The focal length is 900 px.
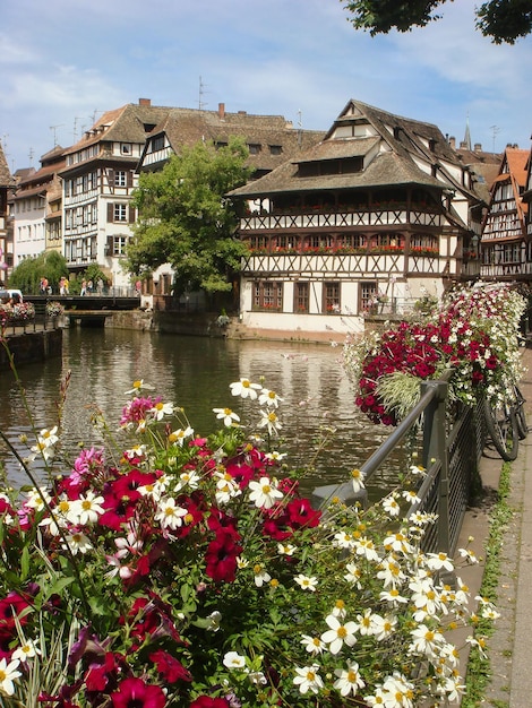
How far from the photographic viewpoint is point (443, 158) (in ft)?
181

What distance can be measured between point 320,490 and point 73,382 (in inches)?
909

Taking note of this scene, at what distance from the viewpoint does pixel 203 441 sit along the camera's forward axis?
9.71 ft

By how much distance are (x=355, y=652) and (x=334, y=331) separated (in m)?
43.9

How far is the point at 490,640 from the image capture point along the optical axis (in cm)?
452

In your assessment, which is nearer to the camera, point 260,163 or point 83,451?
point 83,451

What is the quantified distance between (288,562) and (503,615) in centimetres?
260

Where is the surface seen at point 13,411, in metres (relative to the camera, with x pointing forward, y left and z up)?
(20.19, 5.64, -1.28)

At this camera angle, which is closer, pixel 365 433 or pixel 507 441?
pixel 507 441

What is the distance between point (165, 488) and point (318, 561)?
53cm

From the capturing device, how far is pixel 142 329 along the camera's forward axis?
188 feet

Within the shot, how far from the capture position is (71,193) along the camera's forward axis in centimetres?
7988

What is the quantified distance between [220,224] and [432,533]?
4775 centimetres

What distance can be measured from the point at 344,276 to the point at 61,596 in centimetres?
4573

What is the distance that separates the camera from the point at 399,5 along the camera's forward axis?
1316 cm

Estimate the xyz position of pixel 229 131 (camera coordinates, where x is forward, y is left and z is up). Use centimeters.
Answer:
(6450, 262, 1586)

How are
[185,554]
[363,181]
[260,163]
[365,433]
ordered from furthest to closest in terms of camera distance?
[260,163], [363,181], [365,433], [185,554]

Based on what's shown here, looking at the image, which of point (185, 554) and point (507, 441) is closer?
point (185, 554)

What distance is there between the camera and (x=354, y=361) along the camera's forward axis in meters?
8.17

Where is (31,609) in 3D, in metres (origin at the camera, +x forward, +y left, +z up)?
(2.16, 0.56, -0.61)

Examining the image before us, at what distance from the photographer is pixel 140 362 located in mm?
32625

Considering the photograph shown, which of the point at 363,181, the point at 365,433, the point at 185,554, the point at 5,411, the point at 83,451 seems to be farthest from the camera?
the point at 363,181

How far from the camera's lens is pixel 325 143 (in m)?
49.9
